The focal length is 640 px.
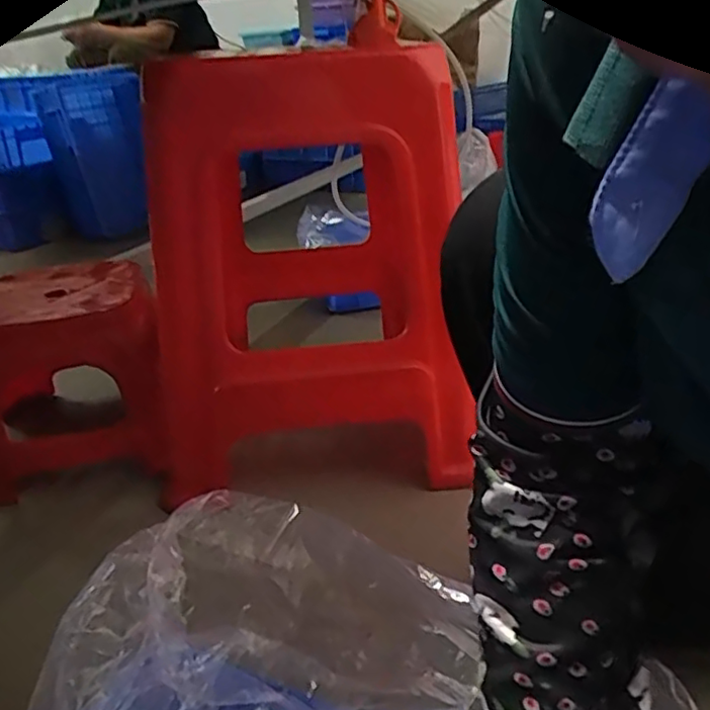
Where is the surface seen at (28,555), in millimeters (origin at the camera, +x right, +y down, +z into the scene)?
(-354, 218, 691)

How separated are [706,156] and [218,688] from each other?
15.64 inches

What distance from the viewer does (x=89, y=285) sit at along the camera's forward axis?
0.826m

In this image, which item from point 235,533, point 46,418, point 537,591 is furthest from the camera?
point 46,418

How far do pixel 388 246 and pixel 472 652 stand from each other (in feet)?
2.202

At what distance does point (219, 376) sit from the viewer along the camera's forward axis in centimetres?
68.0

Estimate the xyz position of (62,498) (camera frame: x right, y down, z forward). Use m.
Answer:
(-0.352, 0.172, 0.766)

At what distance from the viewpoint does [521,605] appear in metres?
0.307

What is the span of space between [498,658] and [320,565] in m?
0.187

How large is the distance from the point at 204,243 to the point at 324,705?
1.391ft

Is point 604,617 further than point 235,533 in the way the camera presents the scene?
No

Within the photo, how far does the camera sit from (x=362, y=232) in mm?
1243

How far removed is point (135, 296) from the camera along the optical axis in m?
0.772

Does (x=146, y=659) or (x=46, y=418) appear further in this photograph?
(x=46, y=418)

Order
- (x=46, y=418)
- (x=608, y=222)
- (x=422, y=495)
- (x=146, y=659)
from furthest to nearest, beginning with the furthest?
(x=46, y=418) > (x=422, y=495) > (x=146, y=659) > (x=608, y=222)

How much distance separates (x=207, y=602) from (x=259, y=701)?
8.7 cm

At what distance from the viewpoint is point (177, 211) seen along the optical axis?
615mm

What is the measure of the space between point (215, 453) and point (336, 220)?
57.9 centimetres

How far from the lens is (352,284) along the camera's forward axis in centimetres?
104.7

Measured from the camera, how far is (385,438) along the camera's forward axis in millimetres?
813

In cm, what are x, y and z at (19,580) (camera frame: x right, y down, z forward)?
(-35.0, 23.5, 66.5)

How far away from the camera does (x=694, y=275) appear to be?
18.0cm
